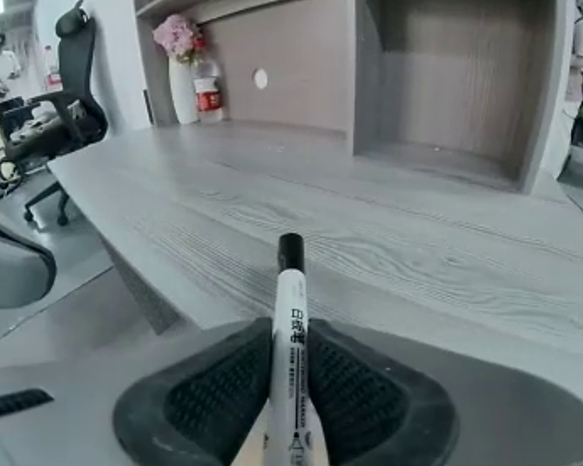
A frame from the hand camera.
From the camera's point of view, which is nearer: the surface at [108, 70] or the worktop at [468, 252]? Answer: I'd say the worktop at [468, 252].
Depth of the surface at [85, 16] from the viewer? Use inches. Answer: It's about 35.9 inches away.
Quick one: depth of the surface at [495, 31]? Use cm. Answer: 24.4 centimeters or so.
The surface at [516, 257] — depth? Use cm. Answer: The camera is 17.4 centimeters from the surface at [516, 257].
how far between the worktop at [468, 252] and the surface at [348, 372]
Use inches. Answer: Just about 6.5 inches.
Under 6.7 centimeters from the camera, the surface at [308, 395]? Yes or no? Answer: No
